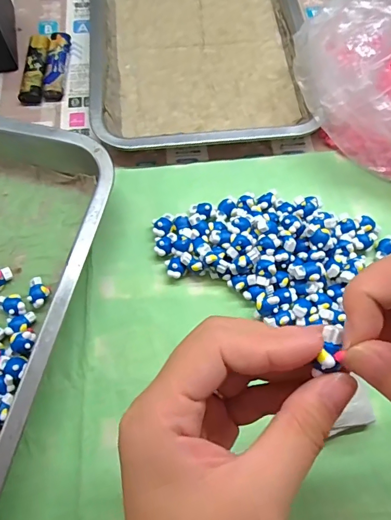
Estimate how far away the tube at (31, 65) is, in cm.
38.4
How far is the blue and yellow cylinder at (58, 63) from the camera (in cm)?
38.7
